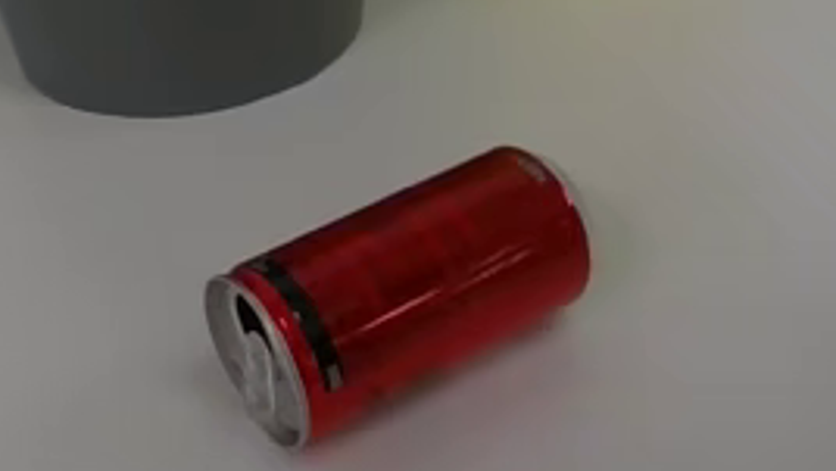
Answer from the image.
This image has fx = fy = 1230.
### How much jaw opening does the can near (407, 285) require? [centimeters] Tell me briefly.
About 5.1 cm, judging by the image.

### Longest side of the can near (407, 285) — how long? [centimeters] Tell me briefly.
close to 10.8 cm

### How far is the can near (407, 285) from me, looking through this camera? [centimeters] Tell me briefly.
32.6 cm.

